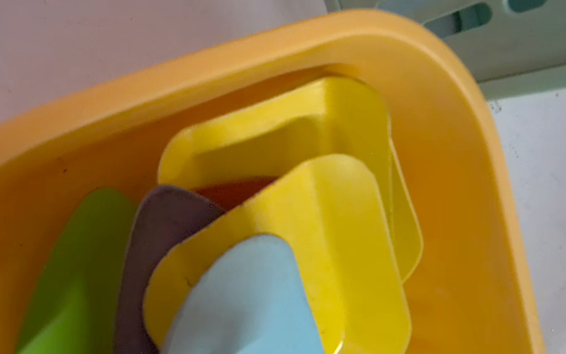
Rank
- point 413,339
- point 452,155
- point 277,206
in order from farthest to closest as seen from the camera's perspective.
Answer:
point 413,339
point 452,155
point 277,206

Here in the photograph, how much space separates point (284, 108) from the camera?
128mm

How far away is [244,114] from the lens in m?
0.123

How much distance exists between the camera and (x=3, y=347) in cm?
10.5

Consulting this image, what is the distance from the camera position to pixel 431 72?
4.94 inches

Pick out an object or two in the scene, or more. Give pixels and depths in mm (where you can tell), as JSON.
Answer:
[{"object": "storage box", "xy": [375, 36], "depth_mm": 112}, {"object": "light-blue shovel", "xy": [235, 330]}]

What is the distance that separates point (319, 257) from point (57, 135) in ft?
0.289

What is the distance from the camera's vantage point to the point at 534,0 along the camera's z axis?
137 millimetres

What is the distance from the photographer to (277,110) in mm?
127

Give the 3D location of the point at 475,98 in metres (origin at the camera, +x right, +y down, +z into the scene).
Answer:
(0.050, -0.020, 0.130)

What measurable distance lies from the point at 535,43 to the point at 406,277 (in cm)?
7.6

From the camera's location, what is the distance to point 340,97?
13.2 centimetres

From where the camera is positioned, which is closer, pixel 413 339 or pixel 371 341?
pixel 371 341

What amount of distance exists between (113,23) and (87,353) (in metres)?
0.097

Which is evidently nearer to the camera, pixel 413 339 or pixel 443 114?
pixel 443 114

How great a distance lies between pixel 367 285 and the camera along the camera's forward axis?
0.465 ft

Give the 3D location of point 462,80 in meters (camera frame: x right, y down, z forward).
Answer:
(0.046, -0.024, 0.127)

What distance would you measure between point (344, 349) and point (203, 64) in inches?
4.18
